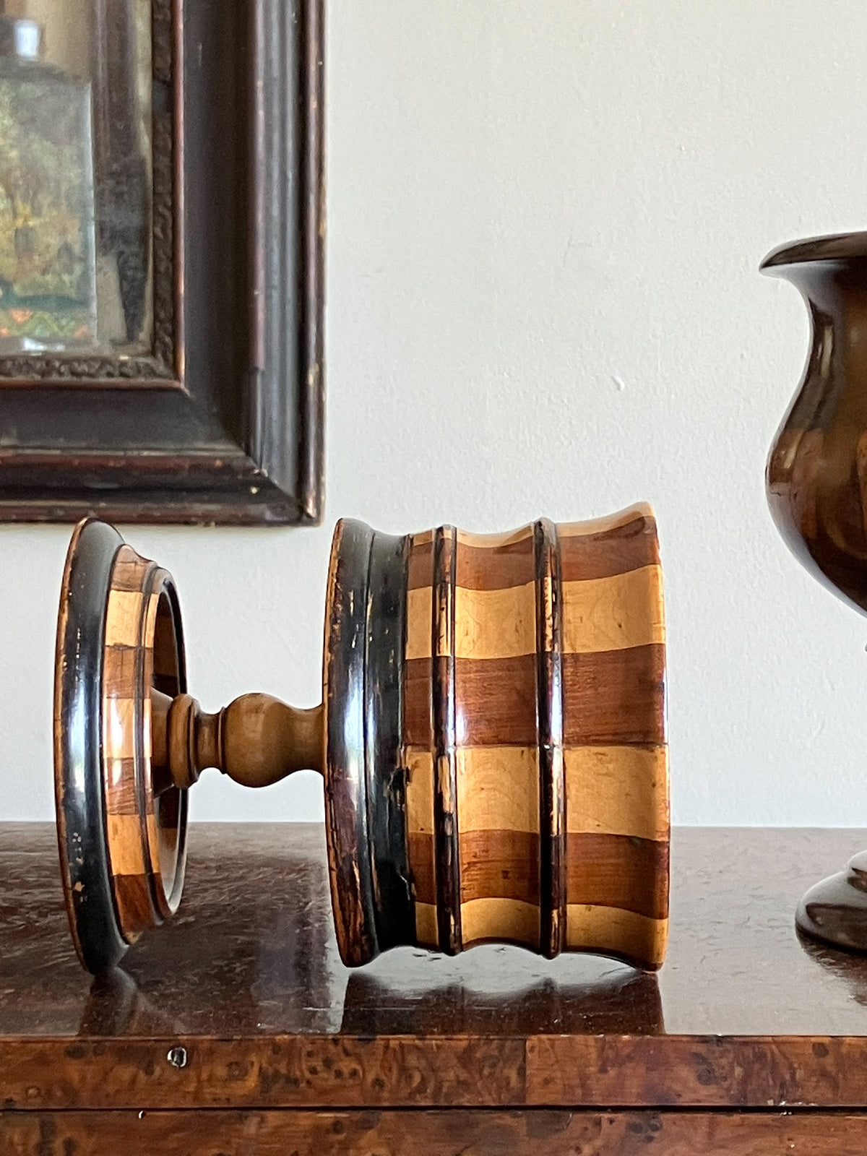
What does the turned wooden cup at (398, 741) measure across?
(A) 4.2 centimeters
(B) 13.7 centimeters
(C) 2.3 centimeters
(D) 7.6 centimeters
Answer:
(B)
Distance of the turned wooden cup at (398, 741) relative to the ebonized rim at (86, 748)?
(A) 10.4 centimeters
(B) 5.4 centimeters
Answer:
(A)
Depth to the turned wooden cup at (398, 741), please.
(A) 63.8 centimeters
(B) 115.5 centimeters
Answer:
(A)
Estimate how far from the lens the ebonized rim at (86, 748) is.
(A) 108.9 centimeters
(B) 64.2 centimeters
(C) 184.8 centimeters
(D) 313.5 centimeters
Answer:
(B)
